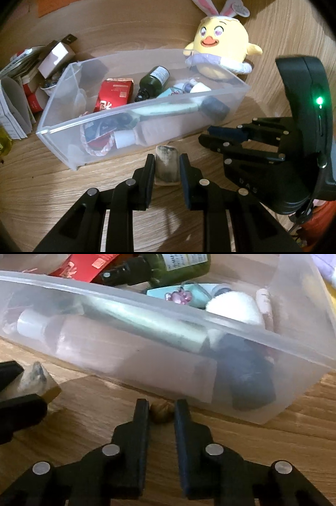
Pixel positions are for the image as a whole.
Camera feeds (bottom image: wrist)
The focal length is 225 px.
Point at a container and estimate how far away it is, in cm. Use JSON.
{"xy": [132, 352], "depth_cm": 10.8}
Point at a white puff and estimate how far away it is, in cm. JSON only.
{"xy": [236, 308], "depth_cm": 13.1}
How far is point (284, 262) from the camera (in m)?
0.170
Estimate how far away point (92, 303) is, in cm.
8.7
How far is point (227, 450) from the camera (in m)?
0.077
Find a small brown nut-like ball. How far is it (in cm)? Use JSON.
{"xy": [161, 411], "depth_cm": 12.7}
